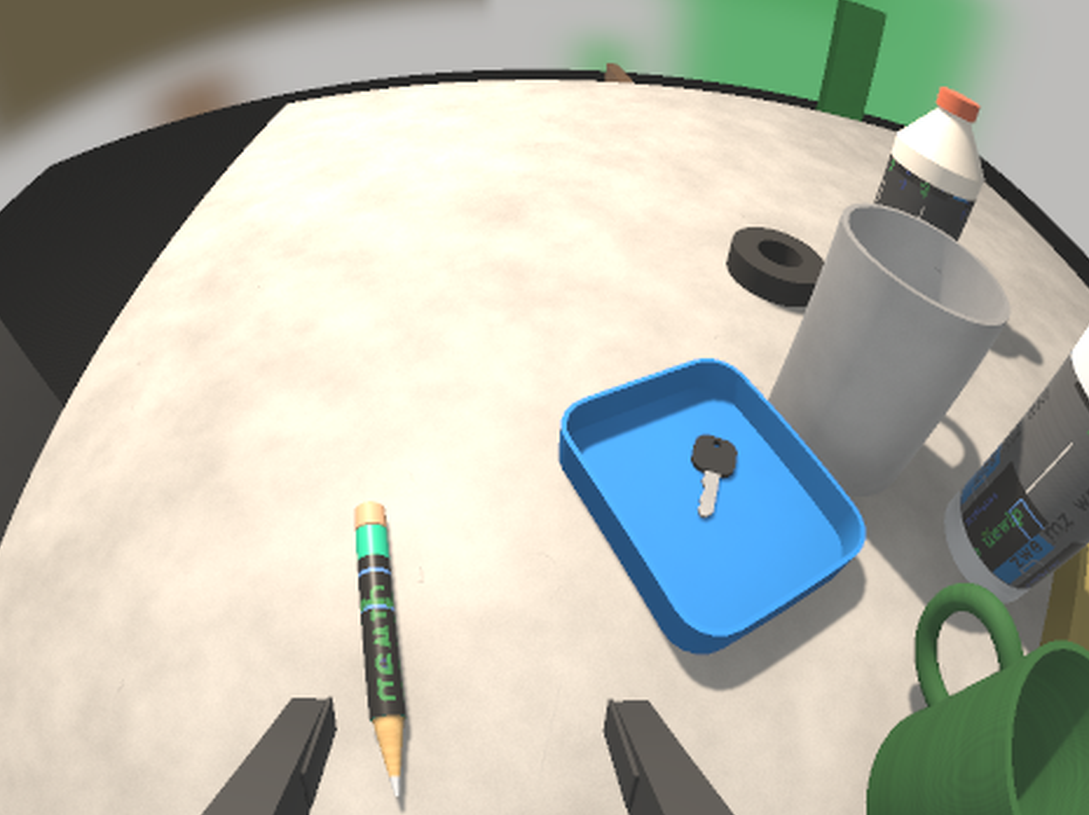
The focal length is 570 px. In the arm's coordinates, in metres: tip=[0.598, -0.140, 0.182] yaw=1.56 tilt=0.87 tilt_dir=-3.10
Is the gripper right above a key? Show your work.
Key: pixel (713, 467)
Where the gripper would land, going straight down: (488, 771)
Offset right in the picture ≈ 0.100 m
Offset up in the picture ≈ 0.120 m
Picture right, in the arm's axes = (cos(yaw), sin(yaw)) = (cos(1.56), sin(1.56)) = (0.011, 1.000)
Picture up, in the arm's axes = (-sin(yaw), cos(yaw)) = (-1.000, 0.011)
Move = offset right · picture right + offset up · picture up = 0.100 · (0.011, 1.000) + 0.120 · (-1.000, 0.011) = (-0.119, 0.101) m
Target = tip + move = (0.598, -0.140) + (-0.119, 0.101) = (0.479, -0.039) m
Distance to move = √((-0.119)² + 0.101²) = 0.156 m
Lined up (within 0.02 m)? 0.156 ≥ 0.02, so no
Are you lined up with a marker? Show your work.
Marker: pixel (380, 635)
Where the gripper would land, going straight down: (488, 771)
Offset right in the picture ≈ -0.038 m
Offset up in the picture ≈ 0.047 m
Picture right, in the arm's axes = (cos(yaw), sin(yaw)) = (cos(1.56), sin(1.56)) = (0.011, 1.000)
Picture up, in the arm's axes = (-sin(yaw), cos(yaw)) = (-1.000, 0.011)
Move = offset right · picture right + offset up · picture up = -0.038 · (0.011, 1.000) + 0.047 · (-1.000, 0.011) = (-0.047, -0.037) m
Target = tip + move = (0.598, -0.140) + (-0.047, -0.037) = (0.551, -0.177) m
Distance to move = √((-0.047)² + (-0.037)²) = 0.060 m
Lined up (within 0.02 m)? 0.060 ≥ 0.02, so no
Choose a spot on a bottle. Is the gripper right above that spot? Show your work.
Bottle: pixel (1071, 436)
Where the gripper would land, going straight down: (488, 771)
Offset right in the picture ≈ 0.225 m
Offset up in the picture ≈ 0.068 m
Picture right, in the arm's axes = (cos(yaw), sin(yaw)) = (cos(1.56), sin(1.56)) = (0.011, 1.000)
Picture up, in the arm's axes = (-sin(yaw), cos(yaw)) = (-1.000, 0.011)
Move = offset right · picture right + offset up · picture up = 0.225 · (0.011, 1.000) + 0.068 · (-1.000, 0.011) = (-0.066, 0.226) m
Target = tip + move = (0.598, -0.140) + (-0.066, 0.226) = (0.532, 0.086) m
Distance to move = √((-0.066)² + 0.226²) = 0.235 m
Lined up (within 0.02 m)? 0.235 ≥ 0.02, so no
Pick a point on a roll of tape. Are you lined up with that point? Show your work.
Roll of tape: pixel (774, 277)
Where the gripper would land, going straight down: (488, 771)
Offset right in the picture ≈ 0.177 m
Offset up in the picture ≈ 0.252 m
Picture right, in the arm's axes = (cos(yaw), sin(yaw)) = (cos(1.56), sin(1.56)) = (0.011, 1.000)
Picture up, in the arm's axes = (-sin(yaw), cos(yaw)) = (-1.000, 0.011)
Move = offset right · picture right + offset up · picture up = 0.177 · (0.011, 1.000) + 0.252 · (-1.000, 0.011) = (-0.250, 0.180) m
Target = tip + move = (0.598, -0.140) + (-0.250, 0.180) = (0.348, 0.040) m
Distance to move = √((-0.250)² + 0.180²) = 0.308 m
Lined up (within 0.02 m)? 0.308 ≥ 0.02, so no
